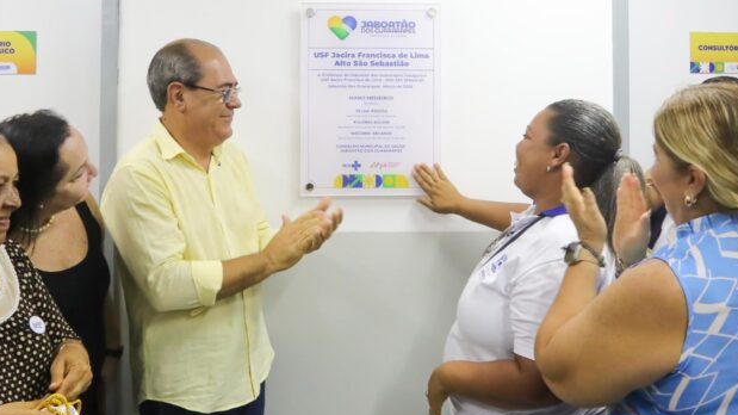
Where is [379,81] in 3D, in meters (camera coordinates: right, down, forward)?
(0.03, -0.41, 2.44)

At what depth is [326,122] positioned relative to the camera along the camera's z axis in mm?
2421

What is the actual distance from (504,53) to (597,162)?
0.79m

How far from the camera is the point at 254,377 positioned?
2054 mm

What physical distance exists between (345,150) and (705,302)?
138 cm

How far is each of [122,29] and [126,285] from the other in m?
0.83

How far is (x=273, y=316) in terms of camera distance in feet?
7.99

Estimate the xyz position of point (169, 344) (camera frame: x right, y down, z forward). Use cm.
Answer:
(-54, 37, 197)

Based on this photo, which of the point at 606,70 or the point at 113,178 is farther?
the point at 606,70

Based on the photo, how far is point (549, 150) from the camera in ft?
6.12

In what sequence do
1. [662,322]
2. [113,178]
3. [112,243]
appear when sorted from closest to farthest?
[662,322] < [113,178] < [112,243]

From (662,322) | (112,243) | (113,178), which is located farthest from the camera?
(112,243)

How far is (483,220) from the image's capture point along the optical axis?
95.1 inches

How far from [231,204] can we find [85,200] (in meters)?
0.43

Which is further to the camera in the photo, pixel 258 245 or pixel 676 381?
pixel 258 245

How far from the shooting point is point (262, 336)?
2.18 metres

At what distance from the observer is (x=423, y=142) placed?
8.09ft

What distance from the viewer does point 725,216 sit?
134 cm

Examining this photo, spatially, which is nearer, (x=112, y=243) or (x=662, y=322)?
(x=662, y=322)

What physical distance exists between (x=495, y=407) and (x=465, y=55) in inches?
48.1

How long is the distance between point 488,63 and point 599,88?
1.28 feet

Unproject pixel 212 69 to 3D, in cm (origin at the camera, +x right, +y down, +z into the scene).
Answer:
(-43, -38, 201)

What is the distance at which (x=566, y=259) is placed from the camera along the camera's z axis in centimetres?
154
